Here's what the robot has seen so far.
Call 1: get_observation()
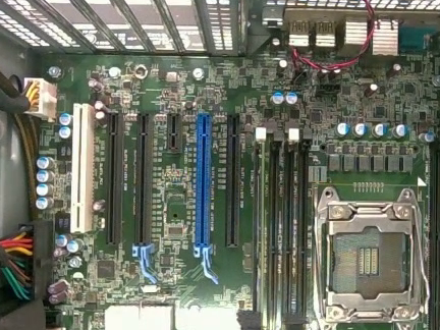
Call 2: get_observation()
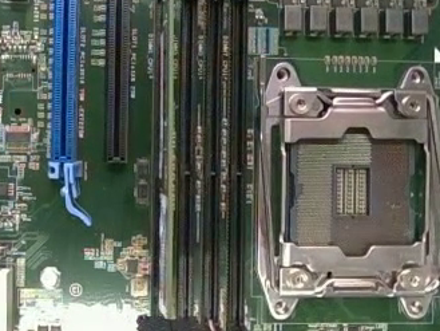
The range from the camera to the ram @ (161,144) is 21.1 cm.
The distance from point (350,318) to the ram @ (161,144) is 10.5 cm.
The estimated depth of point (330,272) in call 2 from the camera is 22.2 cm.
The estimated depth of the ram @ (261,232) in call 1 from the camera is 27.8 cm.
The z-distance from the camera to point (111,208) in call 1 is 27.9 cm.
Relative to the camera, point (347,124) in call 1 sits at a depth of 27.1 cm.
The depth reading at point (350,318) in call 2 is 22.8 cm.
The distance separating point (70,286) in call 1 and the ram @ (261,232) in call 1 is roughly 13.8 cm.
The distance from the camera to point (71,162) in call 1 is 28.7 cm.
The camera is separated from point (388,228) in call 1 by 26.7 cm.
